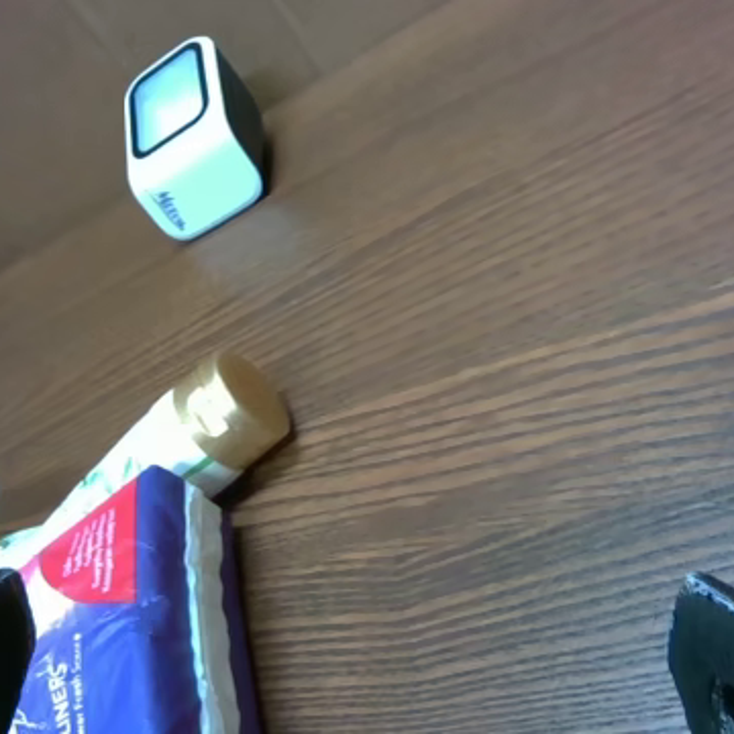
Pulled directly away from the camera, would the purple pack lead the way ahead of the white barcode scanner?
no

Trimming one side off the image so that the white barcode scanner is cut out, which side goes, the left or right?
left

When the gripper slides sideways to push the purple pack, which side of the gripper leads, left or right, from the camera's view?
left

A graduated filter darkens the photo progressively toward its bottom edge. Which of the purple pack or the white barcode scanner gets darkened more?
the purple pack

